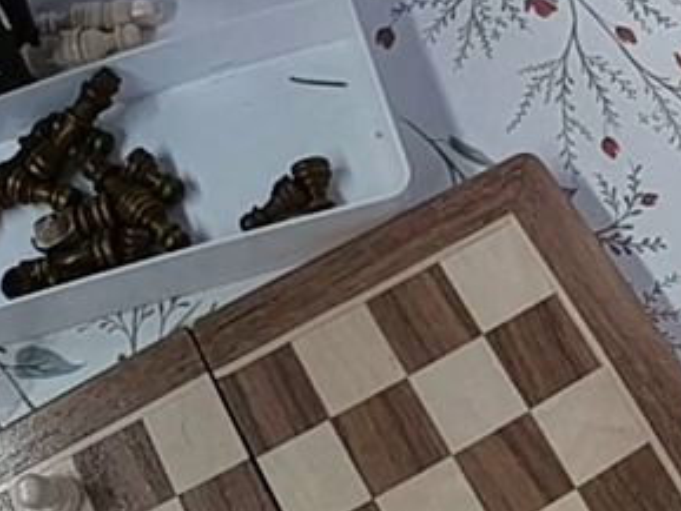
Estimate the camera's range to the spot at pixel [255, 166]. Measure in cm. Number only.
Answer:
33.2
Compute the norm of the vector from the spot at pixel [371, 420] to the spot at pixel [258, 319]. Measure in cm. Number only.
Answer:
5.4
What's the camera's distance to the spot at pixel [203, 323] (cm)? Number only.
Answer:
28.2
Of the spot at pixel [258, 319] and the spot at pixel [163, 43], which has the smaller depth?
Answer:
spot at pixel [258, 319]
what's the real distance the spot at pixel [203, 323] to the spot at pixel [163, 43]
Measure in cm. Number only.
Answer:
12.6
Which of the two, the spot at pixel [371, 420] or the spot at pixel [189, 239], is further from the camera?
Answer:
spot at pixel [189, 239]
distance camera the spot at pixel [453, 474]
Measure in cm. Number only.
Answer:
25.4
